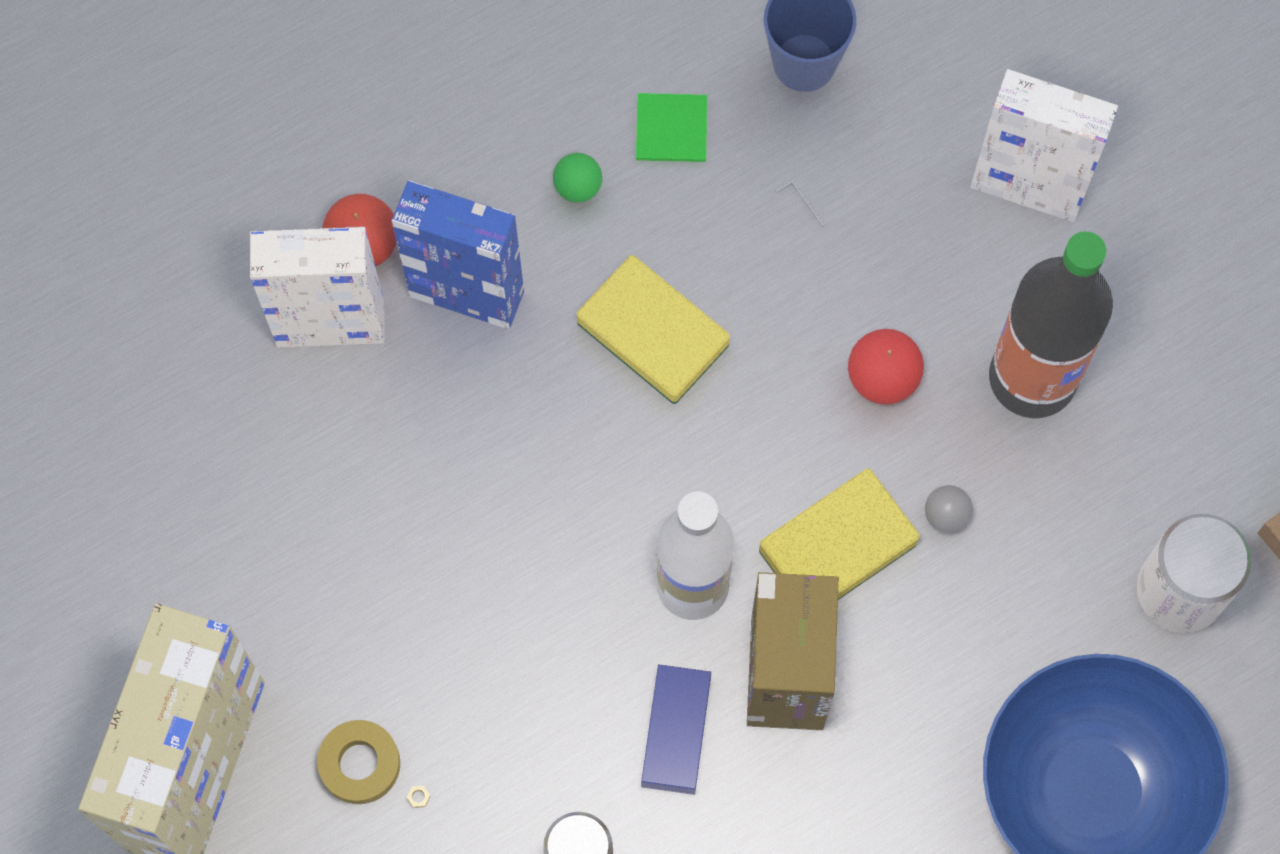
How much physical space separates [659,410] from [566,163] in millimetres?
226

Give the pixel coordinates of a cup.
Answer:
[808,39]

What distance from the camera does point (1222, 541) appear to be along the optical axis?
2.243m

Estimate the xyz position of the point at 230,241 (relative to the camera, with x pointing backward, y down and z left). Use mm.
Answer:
(-2438, -160, 353)

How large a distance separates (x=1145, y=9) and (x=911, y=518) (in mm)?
515

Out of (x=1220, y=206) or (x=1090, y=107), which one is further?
(x=1220, y=206)

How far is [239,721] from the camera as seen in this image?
89.22 inches

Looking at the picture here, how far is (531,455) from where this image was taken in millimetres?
2380

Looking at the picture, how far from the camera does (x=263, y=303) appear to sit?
7.554ft

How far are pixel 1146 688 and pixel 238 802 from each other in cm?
73.9

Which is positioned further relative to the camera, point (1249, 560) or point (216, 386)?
point (216, 386)

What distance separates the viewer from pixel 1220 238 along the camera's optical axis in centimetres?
243.6

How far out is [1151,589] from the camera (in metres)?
2.286

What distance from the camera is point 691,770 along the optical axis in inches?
89.52

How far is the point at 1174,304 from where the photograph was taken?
2.419m

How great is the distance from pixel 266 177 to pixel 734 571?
1.754ft

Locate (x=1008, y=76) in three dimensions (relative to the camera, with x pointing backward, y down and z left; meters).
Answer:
(-2.289, -0.283, -0.298)

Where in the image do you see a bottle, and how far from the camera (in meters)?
[694, 558], 2.183 meters
